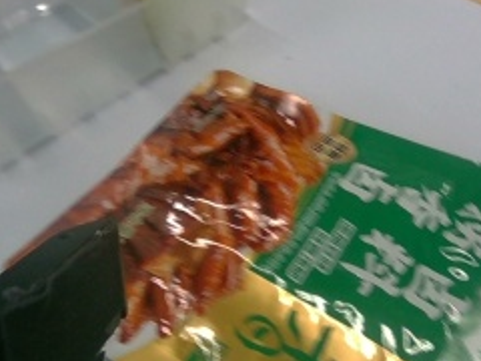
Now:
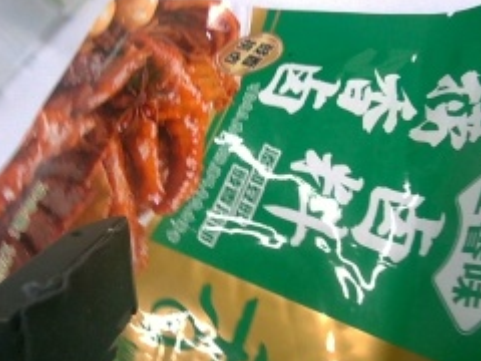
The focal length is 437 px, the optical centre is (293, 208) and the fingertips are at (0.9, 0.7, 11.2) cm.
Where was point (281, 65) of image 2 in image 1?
[356, 164]
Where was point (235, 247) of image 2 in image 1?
[317, 287]
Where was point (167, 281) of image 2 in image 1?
[260, 303]
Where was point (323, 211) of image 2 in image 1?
[384, 274]
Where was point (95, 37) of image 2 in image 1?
[195, 96]
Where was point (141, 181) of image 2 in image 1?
[240, 222]
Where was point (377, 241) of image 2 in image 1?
[421, 303]
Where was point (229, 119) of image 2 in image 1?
[315, 193]
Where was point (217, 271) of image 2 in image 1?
[301, 302]
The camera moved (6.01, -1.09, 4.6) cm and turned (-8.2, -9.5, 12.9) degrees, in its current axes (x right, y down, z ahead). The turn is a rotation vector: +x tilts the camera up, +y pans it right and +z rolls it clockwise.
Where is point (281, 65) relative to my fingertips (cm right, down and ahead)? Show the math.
In image 1: (356, 164)
Lens distortion: small
Corrected for the turn = (356, 164) rotated by (8.2, 9.5, -12.9) degrees = (415, 74)
Shift in x = 415 - 281 = 134 px
Pixels from centre = 415 - 293 = 122 px
Depth = (focal length * move right - pixels from centre * move ahead) / shift = (437 * 6.01 - 122 * 4.6) / 134 = (2626.37 - 561.2) / 134 = 2065.17 / 134 = 15.4 cm
Right of the camera = (x - centre x) * depth / focal length = (281 - 293) * 15.4 / 437 = -0.4 cm
Down from the camera = (y - centre y) * depth / focal length = (65 - 208) * 15.4 / 437 = -5.0 cm
Offset = (right, down, depth) - fingertips = (-0.4, -5.0, 15.4) - (0.9, 0.7, 11.2) = (-1.3, -5.7, 4.2) cm
Would closing now pinch that exact spot? no
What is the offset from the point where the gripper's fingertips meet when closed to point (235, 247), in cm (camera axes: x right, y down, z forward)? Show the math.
In image 1: (317, 287)
Lens distortion: small
Corrected for the turn = (317, 287) rotated by (8.2, 9.5, -12.9) degrees = (400, 210)
Shift in x = 400 - 235 = 165 px
Pixels from centre = 400 - 293 = 107 px
Depth = (focal length * move right - pixels from centre * move ahead) / shift = (437 * 6.01 - 107 * 4.6) / 165 = (2626.37 - 492.2) / 165 = 2134.17 / 165 = 12.9 cm
Right of the camera = (x - centre x) * depth / focal length = (235 - 293) * 12.9 / 437 = -1.7 cm
Down from the camera = (y - centre y) * depth / focal length = (247 - 208) * 12.9 / 437 = 1.2 cm
Offset = (right, down, depth) - fingertips = (-1.7, 1.2, 12.9) - (0.9, 0.7, 11.2) = (-2.6, 0.5, 1.7) cm
Would closing now pinch that exact spot? no
